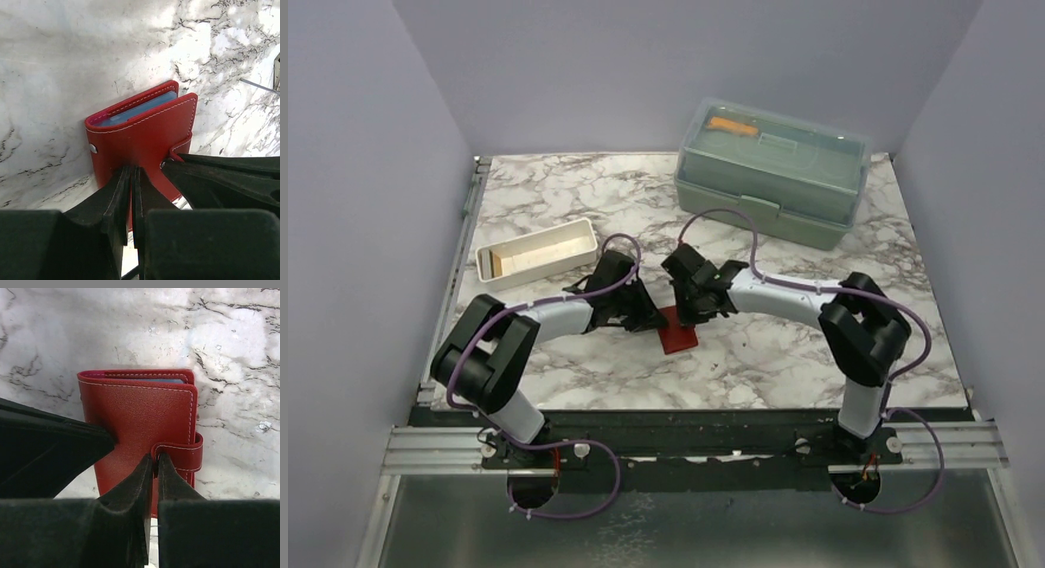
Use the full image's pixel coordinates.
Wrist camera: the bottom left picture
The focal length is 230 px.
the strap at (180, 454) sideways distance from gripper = 1.4 cm to the right.
